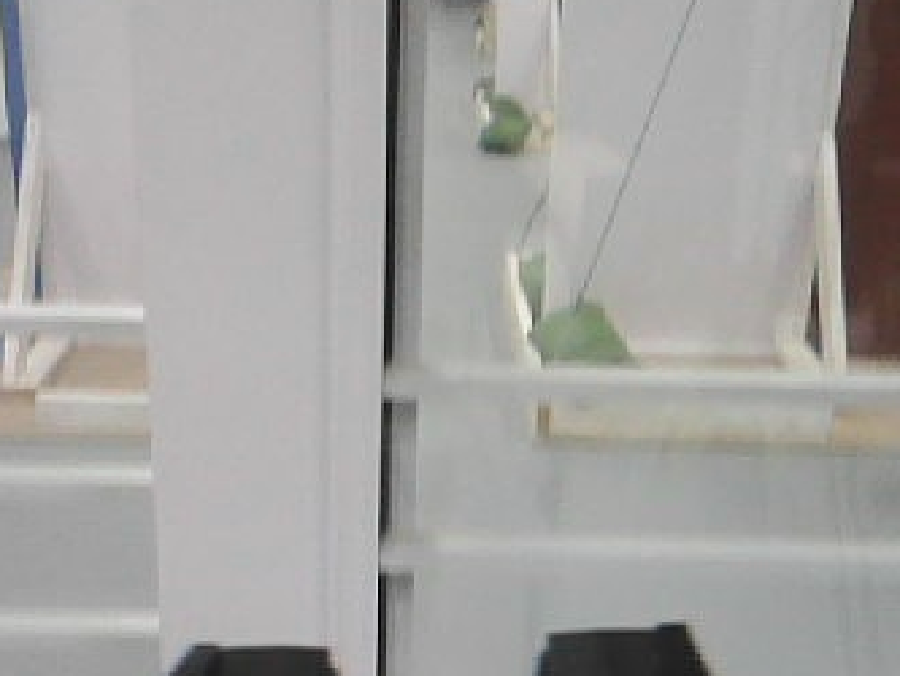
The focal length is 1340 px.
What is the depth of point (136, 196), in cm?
48.5
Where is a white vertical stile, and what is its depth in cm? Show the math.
Position in the image: (252, 198)
Opposite edges: (152, 438), (379, 438)
Apparent size = 379 - 152 = 227 px
Actual size ~ 7.9 cm
Distance = focal length * actual size / apparent size = 1340 * 7.9 / 227 = 46.6 cm
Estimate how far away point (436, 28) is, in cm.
48.8
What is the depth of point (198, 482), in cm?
46.6
